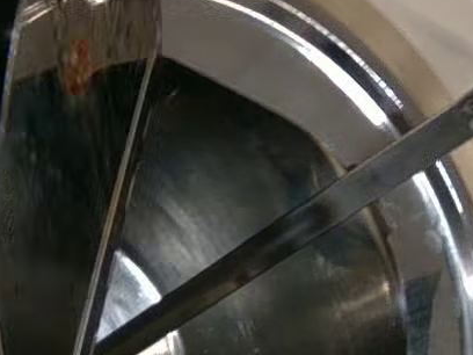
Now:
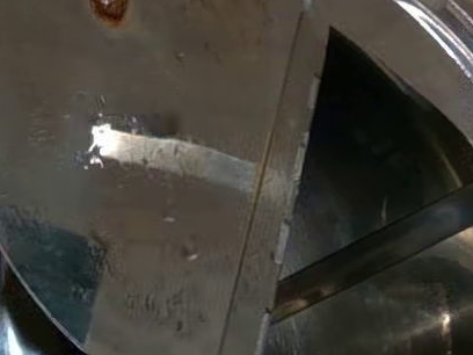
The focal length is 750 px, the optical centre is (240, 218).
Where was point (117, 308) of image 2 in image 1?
out of view
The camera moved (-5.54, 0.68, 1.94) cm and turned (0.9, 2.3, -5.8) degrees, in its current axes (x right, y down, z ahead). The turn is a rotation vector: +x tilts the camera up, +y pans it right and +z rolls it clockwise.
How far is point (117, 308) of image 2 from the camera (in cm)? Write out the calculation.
Same point in image 1: out of view, so can't triangulate
Depth ≈ 13.2 cm
